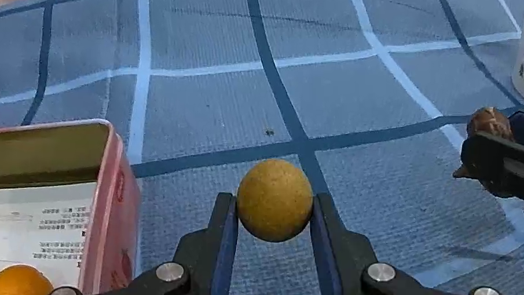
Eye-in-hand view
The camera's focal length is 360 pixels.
> How wide must the gripper open to fit around the yellow fruit near (274, 193)?
24 millimeters
> Depth of the yellow fruit near (274, 193) from the viewer?
108 millimeters
